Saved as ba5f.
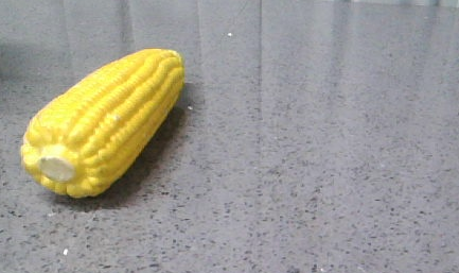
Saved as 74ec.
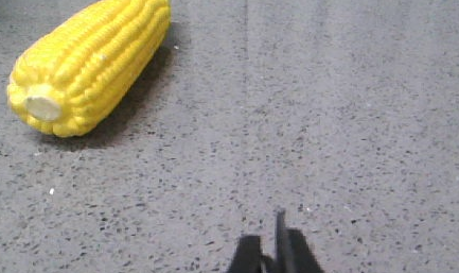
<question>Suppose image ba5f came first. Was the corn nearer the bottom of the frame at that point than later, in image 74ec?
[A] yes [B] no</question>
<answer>[A]</answer>
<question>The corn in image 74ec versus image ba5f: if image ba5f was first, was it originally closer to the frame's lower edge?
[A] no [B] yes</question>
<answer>[B]</answer>
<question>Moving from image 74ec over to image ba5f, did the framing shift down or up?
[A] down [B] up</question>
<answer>[B]</answer>
